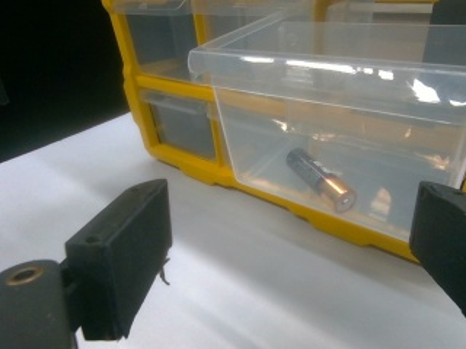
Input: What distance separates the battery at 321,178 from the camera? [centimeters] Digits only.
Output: 15.0
